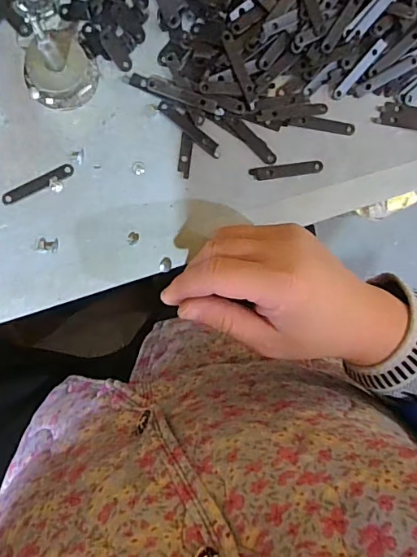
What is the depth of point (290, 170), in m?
0.340
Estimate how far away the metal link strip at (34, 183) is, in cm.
32.2
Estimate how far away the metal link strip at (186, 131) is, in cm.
33.0
